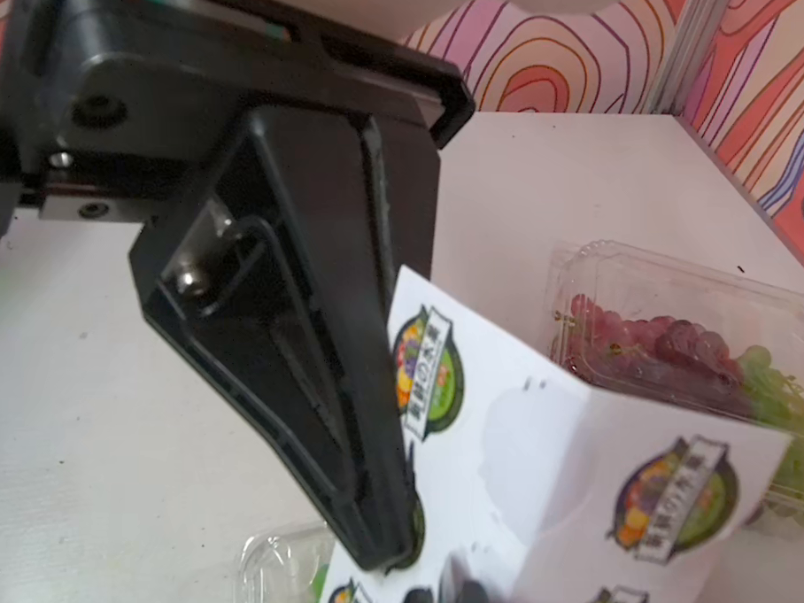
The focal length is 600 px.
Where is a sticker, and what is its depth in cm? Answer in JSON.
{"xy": [676, 502], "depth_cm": 8.8}
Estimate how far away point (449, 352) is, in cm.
10.5
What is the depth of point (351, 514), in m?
0.121
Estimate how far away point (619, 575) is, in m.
0.092
